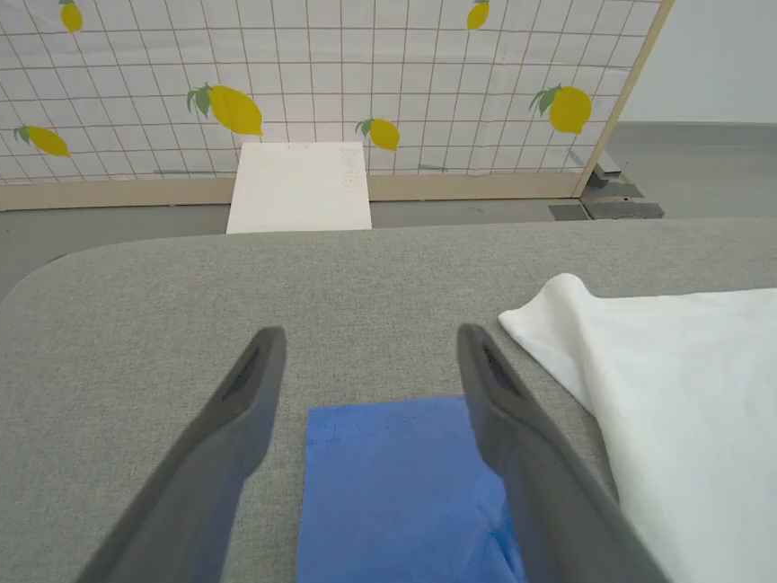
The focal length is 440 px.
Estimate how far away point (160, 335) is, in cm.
29.0
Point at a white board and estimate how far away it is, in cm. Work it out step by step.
Pixel: (302, 182)
Edge pixels: (234, 188), (365, 184)
Apparent size = sqrt((365 - 234)^2 + (188 - 184)^2) = 131 px
Actual size: about 21.6 cm
Distance = focal length * actual size / apparent size = 440 * 21.6 / 131 = 72.5 cm
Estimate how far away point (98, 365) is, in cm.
27.8
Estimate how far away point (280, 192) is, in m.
0.709
